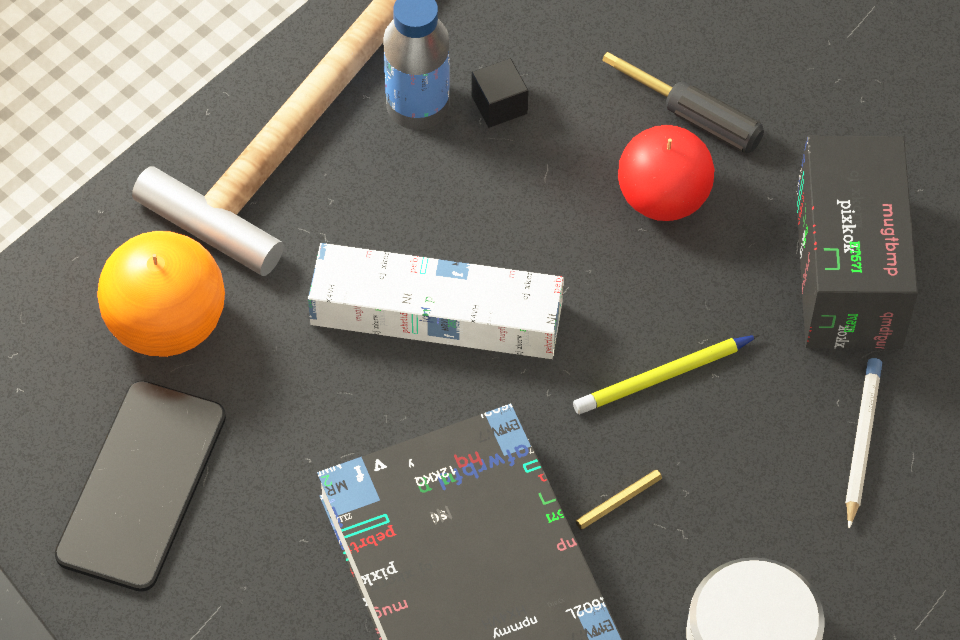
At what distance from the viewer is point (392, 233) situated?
1931 millimetres

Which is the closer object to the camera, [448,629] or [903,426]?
[448,629]

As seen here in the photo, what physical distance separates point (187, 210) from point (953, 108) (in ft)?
1.800

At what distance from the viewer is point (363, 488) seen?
1.793 meters

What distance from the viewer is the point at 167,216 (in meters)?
1.920

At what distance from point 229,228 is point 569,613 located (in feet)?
1.208

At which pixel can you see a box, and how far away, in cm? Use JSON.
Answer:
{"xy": [436, 300], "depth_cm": 186.2}

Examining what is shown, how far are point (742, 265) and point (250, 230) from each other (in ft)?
1.111

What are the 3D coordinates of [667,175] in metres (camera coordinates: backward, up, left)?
(-1.889, 0.098, -0.127)

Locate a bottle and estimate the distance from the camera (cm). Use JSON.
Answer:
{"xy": [416, 65], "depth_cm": 190.8}

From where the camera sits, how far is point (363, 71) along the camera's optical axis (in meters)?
2.000

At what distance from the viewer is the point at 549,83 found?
78.58 inches

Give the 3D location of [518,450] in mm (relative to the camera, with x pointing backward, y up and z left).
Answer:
(-1807, -85, -25)

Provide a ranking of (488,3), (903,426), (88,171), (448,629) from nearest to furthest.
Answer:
(448,629) < (903,426) < (488,3) < (88,171)

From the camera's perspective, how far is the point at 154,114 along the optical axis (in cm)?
309.4

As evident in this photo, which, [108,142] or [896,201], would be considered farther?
[108,142]

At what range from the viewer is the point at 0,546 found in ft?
5.935

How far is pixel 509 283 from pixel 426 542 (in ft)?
0.653

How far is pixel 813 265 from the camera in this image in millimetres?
1845
